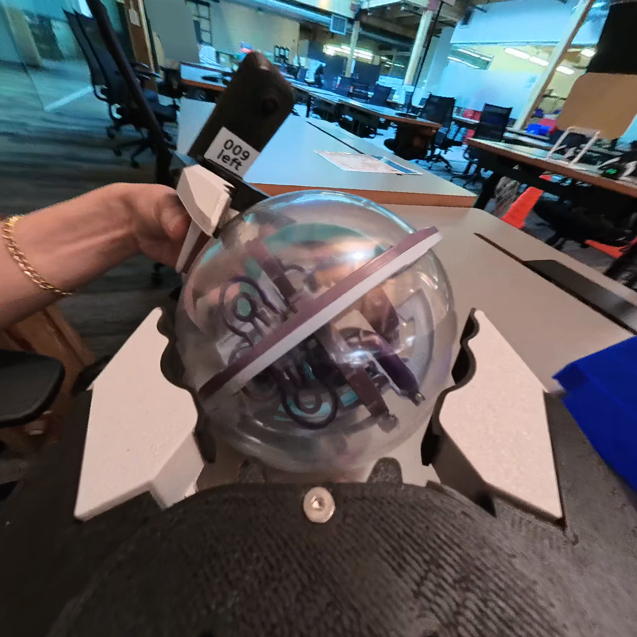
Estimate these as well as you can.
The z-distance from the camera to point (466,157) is 4.01 metres.
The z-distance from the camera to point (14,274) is 0.21 metres.
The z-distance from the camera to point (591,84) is 1.30 metres.
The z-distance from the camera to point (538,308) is 0.39 metres.
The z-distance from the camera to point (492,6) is 5.00 metres.
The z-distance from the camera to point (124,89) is 2.40 metres.
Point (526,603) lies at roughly 0.04 metres from the camera.
